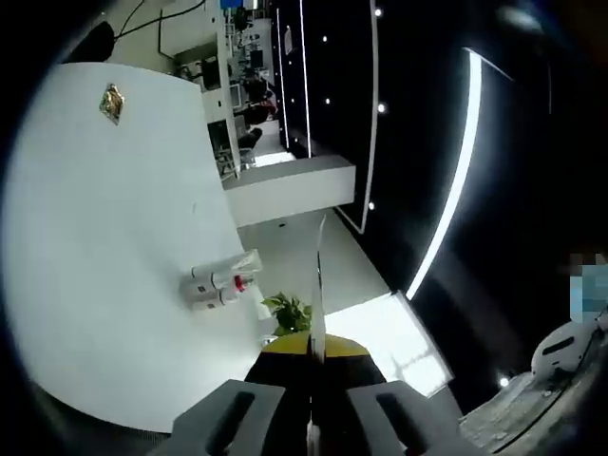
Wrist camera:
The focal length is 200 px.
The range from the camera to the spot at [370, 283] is 120in.
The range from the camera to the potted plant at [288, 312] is 46in.
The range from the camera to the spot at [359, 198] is 135in.
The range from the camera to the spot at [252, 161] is 131in.
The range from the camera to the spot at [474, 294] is 67in.
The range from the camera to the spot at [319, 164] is 119in.
